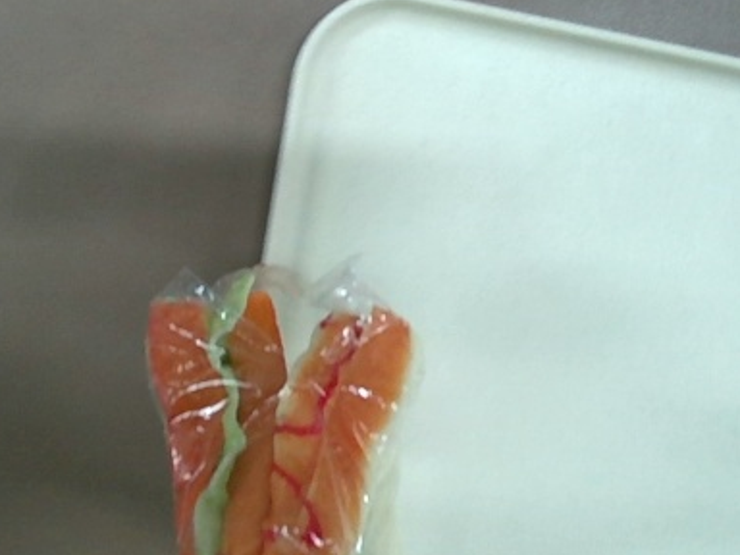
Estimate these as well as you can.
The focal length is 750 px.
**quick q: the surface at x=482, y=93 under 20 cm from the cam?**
No

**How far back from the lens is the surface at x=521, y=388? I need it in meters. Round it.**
0.29 m

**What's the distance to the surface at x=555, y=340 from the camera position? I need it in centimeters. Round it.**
28 cm

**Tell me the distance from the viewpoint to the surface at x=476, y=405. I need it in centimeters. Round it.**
29 cm

